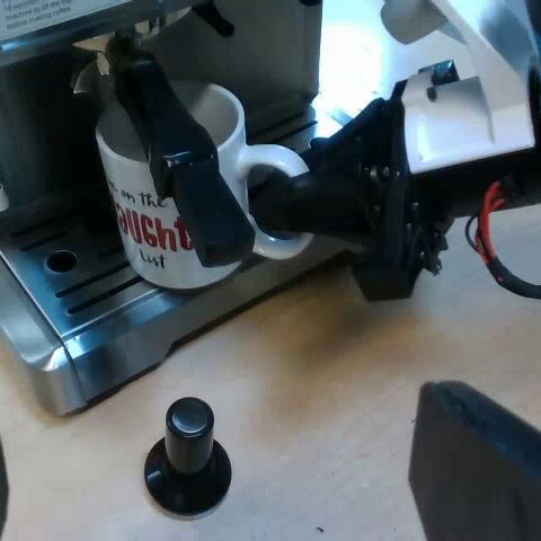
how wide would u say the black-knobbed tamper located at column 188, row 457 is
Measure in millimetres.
46 millimetres
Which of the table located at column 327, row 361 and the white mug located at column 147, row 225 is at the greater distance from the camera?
the table
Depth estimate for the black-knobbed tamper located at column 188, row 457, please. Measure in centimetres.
35.4 centimetres
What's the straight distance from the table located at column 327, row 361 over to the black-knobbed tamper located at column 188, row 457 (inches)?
5.5 inches
